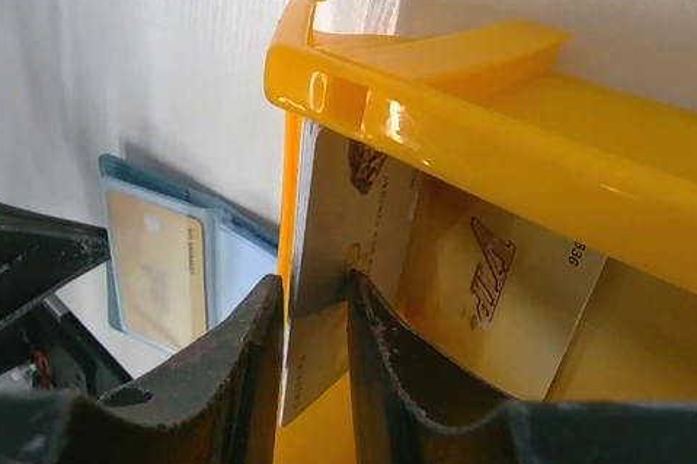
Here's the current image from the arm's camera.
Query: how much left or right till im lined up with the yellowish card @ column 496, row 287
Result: right 5.0 centimeters
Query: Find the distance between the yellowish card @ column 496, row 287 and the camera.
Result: 15.7 centimeters
